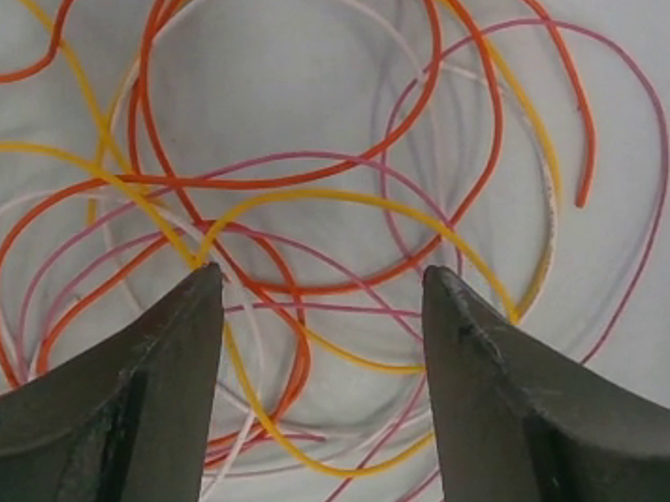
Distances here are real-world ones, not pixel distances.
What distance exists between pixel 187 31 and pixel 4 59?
0.142 ft

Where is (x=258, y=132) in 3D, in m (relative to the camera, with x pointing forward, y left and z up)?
(0.181, 0.019, 0.030)

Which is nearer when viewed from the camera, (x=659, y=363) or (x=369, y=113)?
(x=369, y=113)

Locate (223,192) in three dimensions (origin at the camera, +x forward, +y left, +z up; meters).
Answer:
(0.185, 0.028, 0.015)

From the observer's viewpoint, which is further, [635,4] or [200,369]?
[635,4]

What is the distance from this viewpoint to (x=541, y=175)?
7.60 inches

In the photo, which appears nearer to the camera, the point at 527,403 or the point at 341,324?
the point at 527,403

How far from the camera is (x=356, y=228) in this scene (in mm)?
191

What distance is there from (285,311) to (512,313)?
6.2 cm

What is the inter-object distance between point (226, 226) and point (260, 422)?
5.4 centimetres

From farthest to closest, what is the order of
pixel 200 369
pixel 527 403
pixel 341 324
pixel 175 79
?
pixel 341 324, pixel 175 79, pixel 200 369, pixel 527 403

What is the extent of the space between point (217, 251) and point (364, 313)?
0.042 meters

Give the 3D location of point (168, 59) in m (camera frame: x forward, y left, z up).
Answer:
(0.174, 0.040, 0.046)

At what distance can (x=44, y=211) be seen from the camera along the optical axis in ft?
0.590

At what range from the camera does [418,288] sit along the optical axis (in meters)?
0.198

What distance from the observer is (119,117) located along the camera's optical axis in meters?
0.176

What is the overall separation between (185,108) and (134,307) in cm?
5.3

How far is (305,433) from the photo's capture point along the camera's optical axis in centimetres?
20.5

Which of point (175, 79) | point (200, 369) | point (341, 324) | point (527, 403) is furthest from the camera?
point (341, 324)

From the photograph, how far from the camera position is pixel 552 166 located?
192 millimetres

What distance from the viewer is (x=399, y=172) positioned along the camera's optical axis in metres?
0.188

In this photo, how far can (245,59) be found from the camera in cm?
17.6

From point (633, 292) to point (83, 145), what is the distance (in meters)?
0.151
